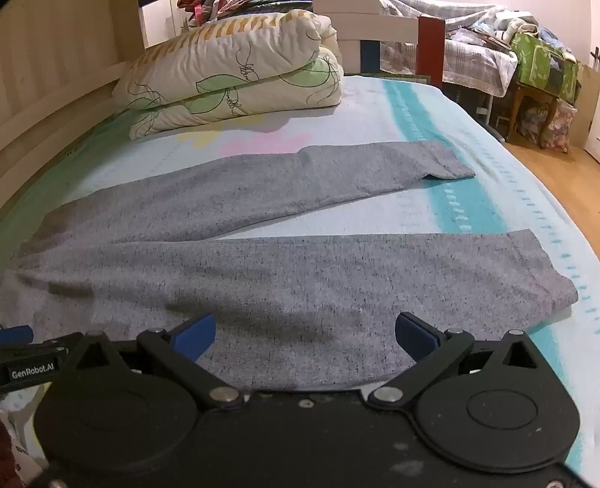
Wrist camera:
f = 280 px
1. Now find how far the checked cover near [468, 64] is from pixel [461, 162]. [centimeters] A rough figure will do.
121 centimeters
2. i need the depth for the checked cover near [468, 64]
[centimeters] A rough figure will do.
108 centimeters
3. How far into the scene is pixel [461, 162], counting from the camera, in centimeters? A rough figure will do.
44 centimeters
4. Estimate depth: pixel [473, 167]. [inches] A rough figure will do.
17 inches
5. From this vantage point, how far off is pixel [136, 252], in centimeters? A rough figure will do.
29 centimeters
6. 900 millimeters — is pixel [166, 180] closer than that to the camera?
yes
